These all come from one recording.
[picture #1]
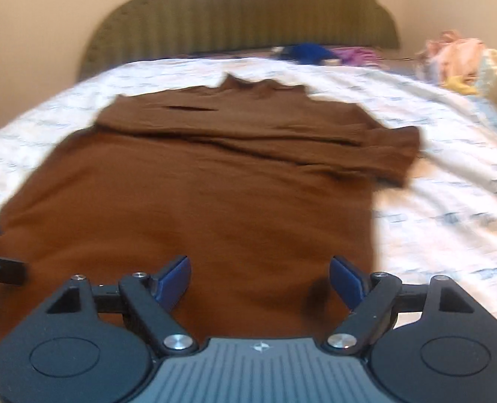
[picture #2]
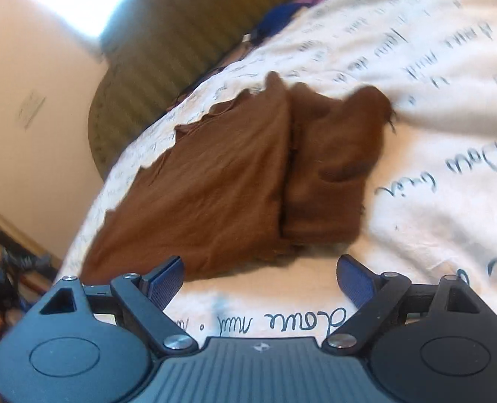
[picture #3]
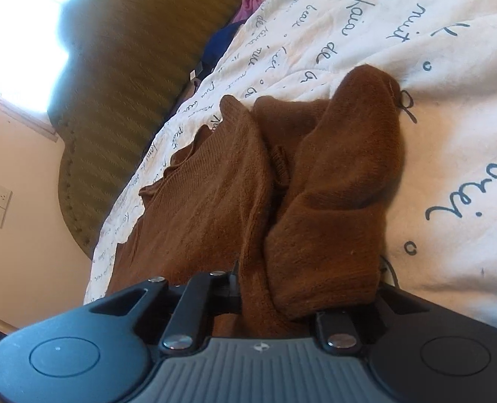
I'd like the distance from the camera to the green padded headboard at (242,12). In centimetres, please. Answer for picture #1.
108.9 cm
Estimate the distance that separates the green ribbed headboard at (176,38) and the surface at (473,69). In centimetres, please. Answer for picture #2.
118.5 cm
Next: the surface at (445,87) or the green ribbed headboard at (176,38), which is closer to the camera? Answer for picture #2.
the surface at (445,87)
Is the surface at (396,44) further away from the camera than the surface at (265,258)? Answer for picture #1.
yes
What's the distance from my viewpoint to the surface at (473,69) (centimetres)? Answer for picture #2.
11.9 cm
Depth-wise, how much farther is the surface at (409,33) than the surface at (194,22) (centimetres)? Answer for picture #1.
61.5 cm
